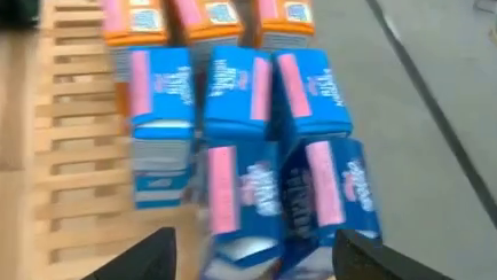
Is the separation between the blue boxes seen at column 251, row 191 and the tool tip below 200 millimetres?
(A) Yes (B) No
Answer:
A
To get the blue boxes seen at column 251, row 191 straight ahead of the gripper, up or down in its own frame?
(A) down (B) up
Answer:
A
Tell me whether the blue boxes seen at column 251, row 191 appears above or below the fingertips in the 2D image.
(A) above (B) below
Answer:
A
